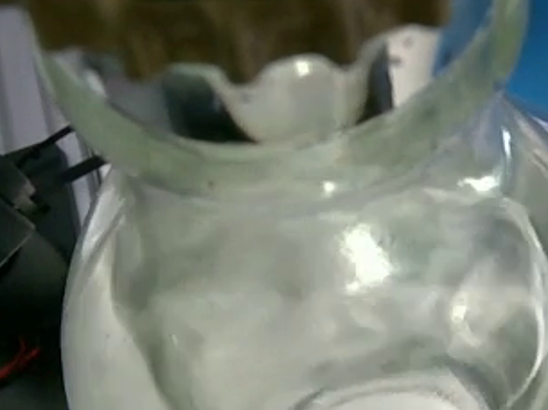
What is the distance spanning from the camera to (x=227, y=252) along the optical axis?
2.82 inches

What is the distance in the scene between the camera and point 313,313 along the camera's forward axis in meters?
0.071

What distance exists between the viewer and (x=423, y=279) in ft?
0.233

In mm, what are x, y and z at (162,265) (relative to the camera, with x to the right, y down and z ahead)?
(-11, 6, 75)

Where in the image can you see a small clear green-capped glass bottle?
[338, 310]

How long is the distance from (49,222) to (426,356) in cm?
41.1

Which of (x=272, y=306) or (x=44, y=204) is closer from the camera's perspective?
(x=272, y=306)

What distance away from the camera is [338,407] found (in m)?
0.073

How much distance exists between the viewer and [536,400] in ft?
0.248

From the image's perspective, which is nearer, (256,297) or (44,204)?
(256,297)

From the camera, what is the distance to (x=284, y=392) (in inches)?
2.88

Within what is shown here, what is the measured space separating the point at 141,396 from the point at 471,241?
0.040m

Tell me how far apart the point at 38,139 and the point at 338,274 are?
1.509 ft

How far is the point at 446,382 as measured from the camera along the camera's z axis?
0.072 meters

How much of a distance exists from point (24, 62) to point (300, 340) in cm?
50.6

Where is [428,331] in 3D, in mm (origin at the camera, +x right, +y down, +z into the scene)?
(16, 13, 72)

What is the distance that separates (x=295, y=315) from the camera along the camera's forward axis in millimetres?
71
